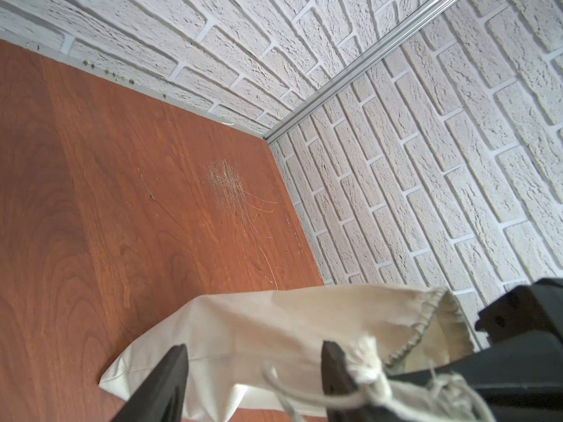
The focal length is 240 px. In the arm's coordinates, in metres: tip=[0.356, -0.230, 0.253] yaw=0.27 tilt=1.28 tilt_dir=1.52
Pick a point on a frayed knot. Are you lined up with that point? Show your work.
Frayed knot: pixel (367, 360)
Where the gripper would land, going straight down: (73, 391)
Gap right in the picture ≈ 0.009 m
Gap up in the picture ≈ -0.006 m, after correcting for the viewing angle (in raw pixels, the point is above the landing spot)
Picture right, in the arm's axes = (cos(yaw), sin(yaw)) = (cos(0.27), sin(0.27)) = (0.964, 0.267)
Picture up, in the arm's axes = (-sin(yaw), cos(yaw)) = (-0.267, 0.964)
Move = gap right × picture right + gap up × picture up = 0.009 × (0.964, 0.267) + (-0.006) × (-0.267, 0.964) = (0.010, -0.003) m
Goal = tip + move = (0.356, -0.230) + (0.010, -0.003) = (0.366, -0.233) m
Distance to move = √(0.010² + (-0.003)²) = 0.010 m
Lined up (within 0.02 m)? 0.010 < 0.02, so yes
